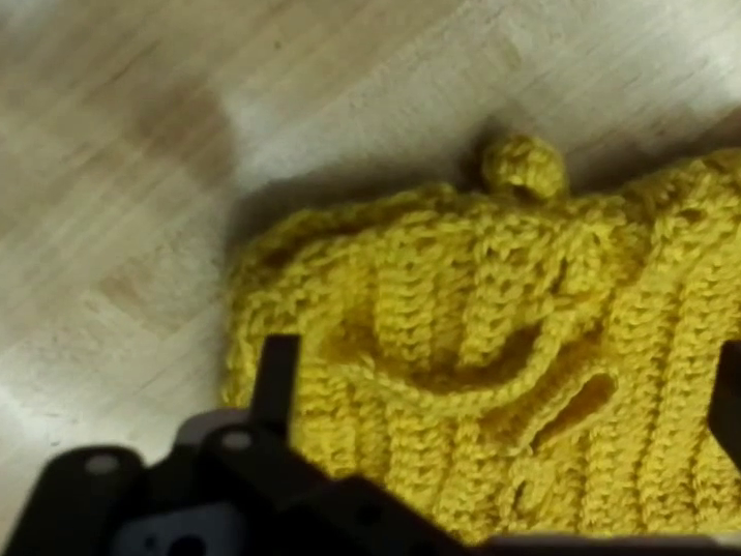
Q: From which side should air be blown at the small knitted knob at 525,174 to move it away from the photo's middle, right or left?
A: left
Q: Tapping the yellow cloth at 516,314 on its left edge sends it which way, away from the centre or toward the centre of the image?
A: away from the centre
